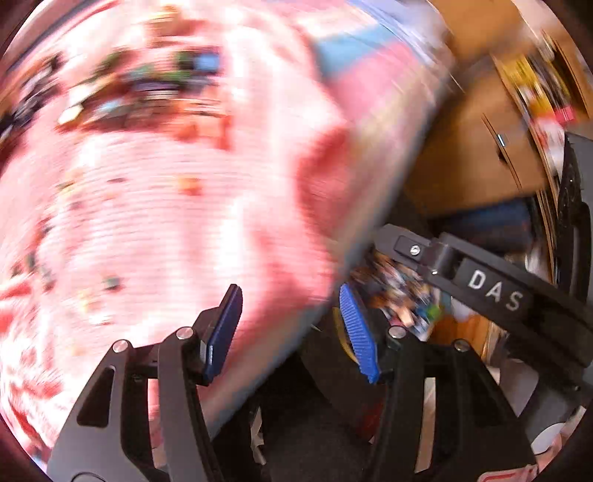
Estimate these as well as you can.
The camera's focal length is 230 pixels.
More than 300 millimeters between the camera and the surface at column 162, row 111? no
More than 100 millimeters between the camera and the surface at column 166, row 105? yes
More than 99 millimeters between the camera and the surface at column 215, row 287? yes
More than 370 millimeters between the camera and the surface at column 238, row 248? no
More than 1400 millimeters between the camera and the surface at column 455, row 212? no
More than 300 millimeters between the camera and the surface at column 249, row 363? no
